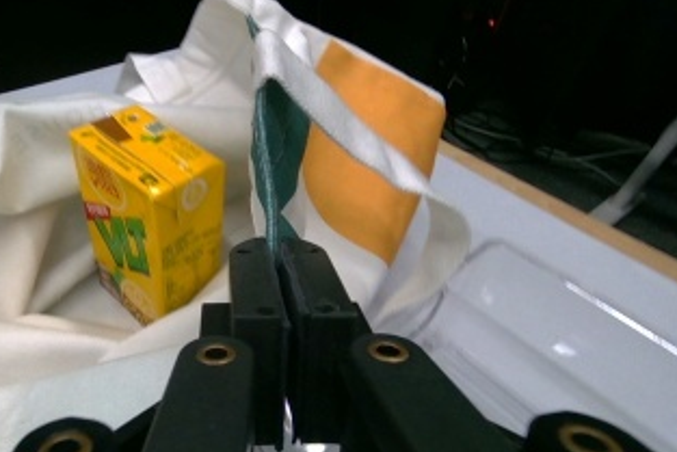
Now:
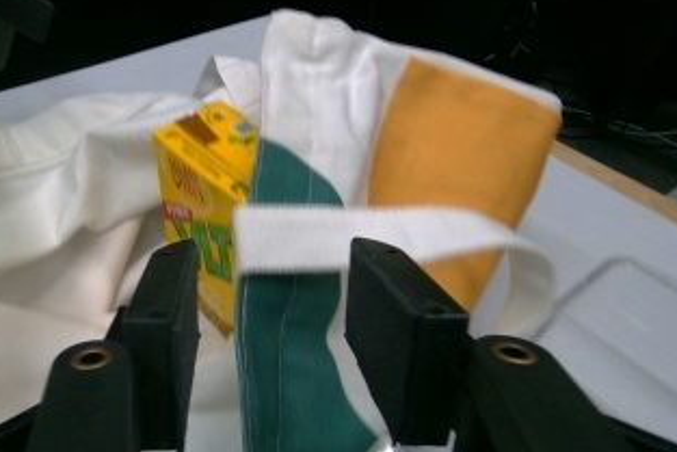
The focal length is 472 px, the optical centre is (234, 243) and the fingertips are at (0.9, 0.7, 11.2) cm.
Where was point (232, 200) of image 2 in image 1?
[142, 191]
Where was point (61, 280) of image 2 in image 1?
out of view
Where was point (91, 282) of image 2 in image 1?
[4, 277]
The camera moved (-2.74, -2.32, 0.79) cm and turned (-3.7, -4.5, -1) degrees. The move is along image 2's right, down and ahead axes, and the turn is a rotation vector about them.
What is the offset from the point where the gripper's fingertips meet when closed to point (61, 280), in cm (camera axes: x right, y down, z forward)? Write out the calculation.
In image 1: out of view, so can't triangulate
Depth ≈ 25.5 cm
Right of the camera = (x - centre x) * depth / focal length = (61 - 234) * 25.5 / 472 = -9.3 cm
Down from the camera = (y - centre y) * depth / focal length = (280 - 243) * 25.5 / 472 = 2.0 cm
Offset = (right, down, depth) - fingertips = (-9.3, 2.0, 25.5) - (0.9, 0.7, 11.2) = (-10.2, 1.3, 14.3) cm
Between the fingers? no
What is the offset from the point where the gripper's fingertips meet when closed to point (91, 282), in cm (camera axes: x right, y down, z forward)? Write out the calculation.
In image 1: (4, 277)
Lens distortion: small
Corrected for the turn = (4, 277) rotated by (3.7, 4.5, 1) degrees = (48, 242)
Parallax in x = 48 - 91 = -43 px
Pixels from centre = 48 - 234 = -186 px
Depth = (focal length * move right - pixels from centre * move ahead) / parallax = (472 * (-2.74) - (-186) * 0.79) / (-43) = (-1293.28 - (-146.94)) / (-43) = -1146.34 / (-43) = 26.7 cm
Right of the camera = (x - centre x) * depth / focal length = (91 - 234) * 26.7 / 472 = -8.1 cm
Down from the camera = (y - centre y) * depth / focal length = (282 - 243) * 26.7 / 472 = 2.2 cm
Offset = (right, down, depth) - fingertips = (-8.1, 2.2, 26.7) - (0.9, 0.7, 11.2) = (-9.0, 1.5, 15.5) cm
Between the fingers? no
